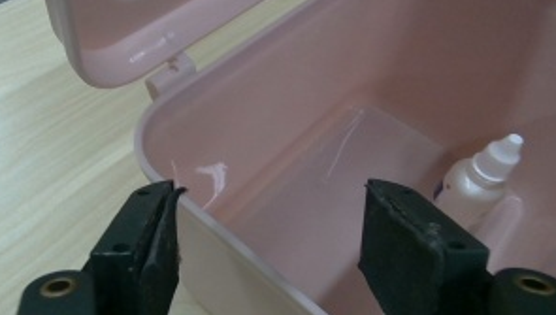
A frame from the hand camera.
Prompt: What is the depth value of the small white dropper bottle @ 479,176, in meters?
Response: ~0.230 m.

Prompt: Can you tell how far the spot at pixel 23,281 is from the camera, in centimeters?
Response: ~22.4 cm.

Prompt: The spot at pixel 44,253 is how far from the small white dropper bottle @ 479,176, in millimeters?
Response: ~257 mm.

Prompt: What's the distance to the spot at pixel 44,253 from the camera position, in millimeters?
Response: ~236 mm.

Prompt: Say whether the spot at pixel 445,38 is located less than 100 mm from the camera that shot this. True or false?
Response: False.

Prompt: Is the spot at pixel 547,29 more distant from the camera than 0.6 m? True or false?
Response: False.

